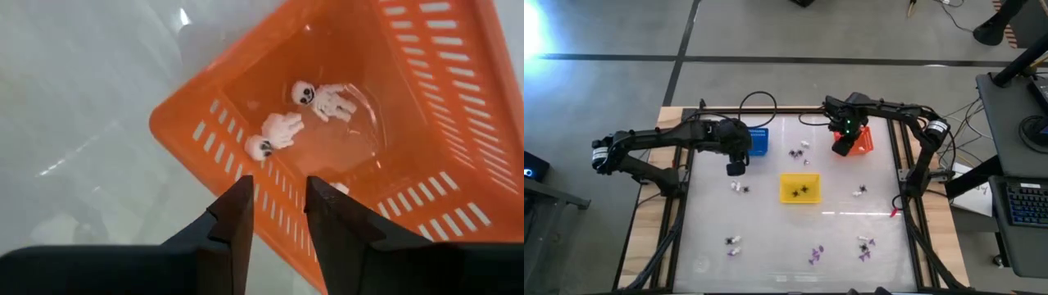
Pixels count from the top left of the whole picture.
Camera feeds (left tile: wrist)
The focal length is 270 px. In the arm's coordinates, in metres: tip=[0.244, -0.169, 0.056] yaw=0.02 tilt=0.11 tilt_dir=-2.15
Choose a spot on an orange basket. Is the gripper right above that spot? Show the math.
Orange basket: pixel (385, 123)
Going straight down, the gripper lands at: (285, 147)
Gap right in the image ≈ 0.058 m
Gap up in the image ≈ 0.009 m
Image right, in the arm's axes = (cos(yaw), sin(yaw)) = (cos(0.02), sin(0.02)) = (1.000, 0.020)
Image up, in the arm's axes = (-sin(yaw), cos(yaw)) = (-0.020, 1.000)
Move = gap right × image right + gap up × image up = 0.058 × (1.000, 0.020) + 0.009 × (-0.020, 1.000) = (0.058, 0.010) m
Target = tip + move = (0.244, -0.169) + (0.058, 0.010) = (0.302, -0.159) m
Length of the move = √(0.058² + 0.010²) = 0.059 m
Lined up (within 0.02 m)? 0.059 ≥ 0.02, so no
